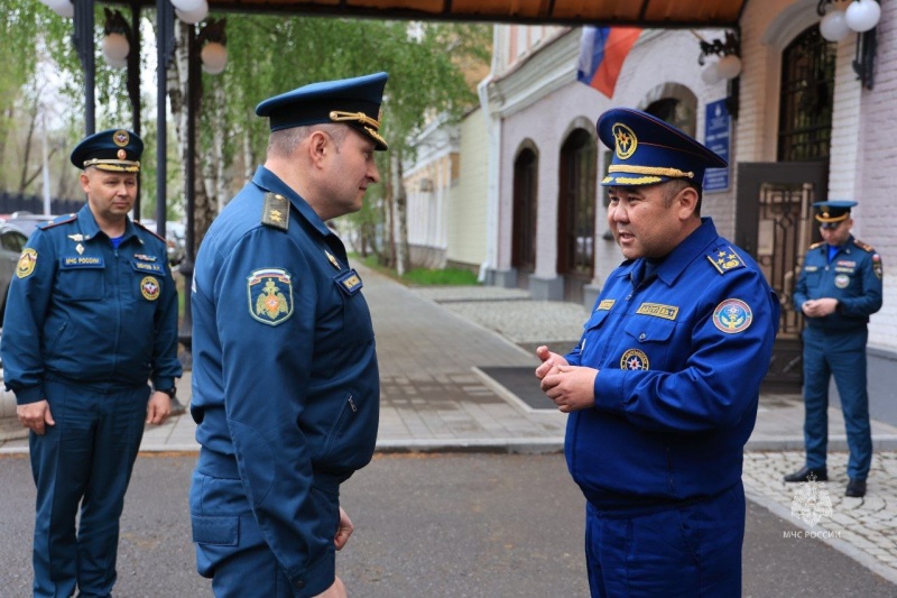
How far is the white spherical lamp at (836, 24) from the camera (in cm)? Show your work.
Edge pixels: (835, 9), (834, 42)
Actual span ≈ 30.1 cm
Span in the image = √((835 - 834)² + (42 - 9)²) = 33 px
Focal length ≈ 900 px
Distance = focal length · actual span / span in the image = 900 · 30.1 / 33 = 820.9 cm
